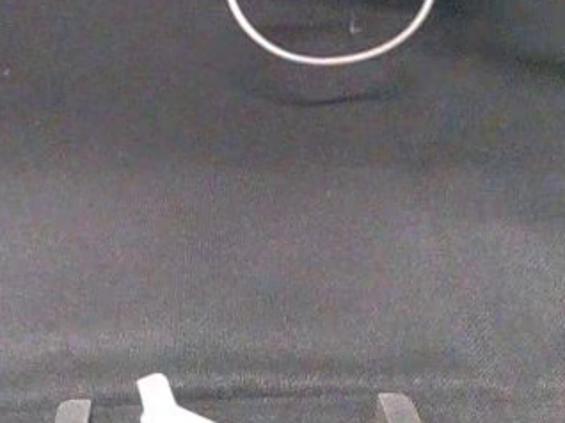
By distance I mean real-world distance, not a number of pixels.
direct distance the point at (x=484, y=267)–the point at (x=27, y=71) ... 20.8 centimetres
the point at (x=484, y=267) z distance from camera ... 25.2 centimetres
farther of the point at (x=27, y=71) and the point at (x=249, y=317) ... The point at (x=27, y=71)
